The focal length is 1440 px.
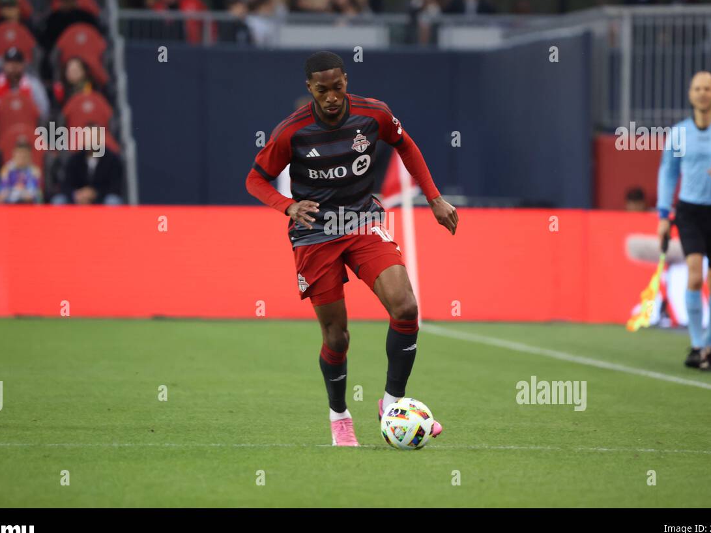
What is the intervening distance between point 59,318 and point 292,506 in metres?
9.90

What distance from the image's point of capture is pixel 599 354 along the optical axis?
45.4 ft

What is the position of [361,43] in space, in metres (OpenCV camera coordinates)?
(0.09, -3.60, 23.22)

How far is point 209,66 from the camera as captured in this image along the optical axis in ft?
77.2

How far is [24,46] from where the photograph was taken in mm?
21018

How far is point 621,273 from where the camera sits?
654 inches

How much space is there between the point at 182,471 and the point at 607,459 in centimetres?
243

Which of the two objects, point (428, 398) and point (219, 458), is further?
point (428, 398)

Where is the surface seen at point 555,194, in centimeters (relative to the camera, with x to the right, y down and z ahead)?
(293, -105, 2106)

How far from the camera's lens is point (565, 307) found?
1681 centimetres

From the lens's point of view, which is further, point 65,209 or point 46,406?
point 65,209

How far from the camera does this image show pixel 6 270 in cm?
1632

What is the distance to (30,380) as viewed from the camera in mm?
11303

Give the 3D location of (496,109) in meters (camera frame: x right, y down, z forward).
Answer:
(2.32, -2.60, 23.74)

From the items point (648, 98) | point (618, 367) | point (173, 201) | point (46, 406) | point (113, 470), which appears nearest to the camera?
point (113, 470)

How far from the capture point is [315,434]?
8986 mm

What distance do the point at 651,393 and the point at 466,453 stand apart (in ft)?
10.6

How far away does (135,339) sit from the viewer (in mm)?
14403

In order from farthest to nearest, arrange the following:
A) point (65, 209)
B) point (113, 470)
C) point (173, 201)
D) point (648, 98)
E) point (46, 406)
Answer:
point (173, 201) → point (648, 98) → point (65, 209) → point (46, 406) → point (113, 470)

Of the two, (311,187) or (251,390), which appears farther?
(251,390)

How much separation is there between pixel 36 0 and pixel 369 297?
8.83 meters

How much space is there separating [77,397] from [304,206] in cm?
320
